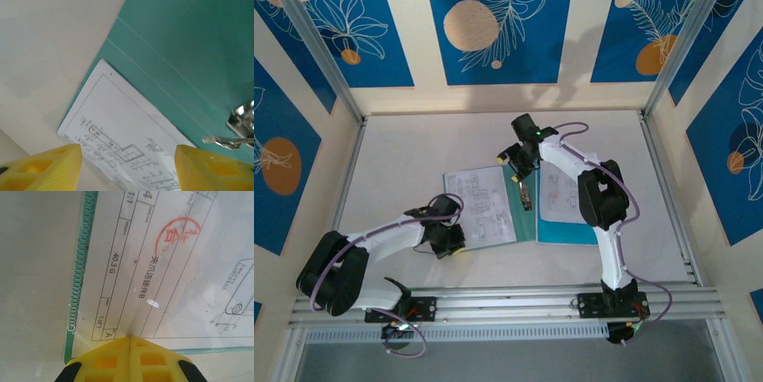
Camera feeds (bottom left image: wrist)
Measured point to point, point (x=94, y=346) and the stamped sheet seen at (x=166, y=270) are 0.059 m apart.
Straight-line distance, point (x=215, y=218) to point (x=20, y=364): 0.128 m.
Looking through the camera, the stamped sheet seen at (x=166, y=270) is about 0.081 m away.
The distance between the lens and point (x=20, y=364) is 0.086 m.
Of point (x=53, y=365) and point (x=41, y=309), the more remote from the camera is point (x=53, y=365).
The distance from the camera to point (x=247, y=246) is 0.088 m.
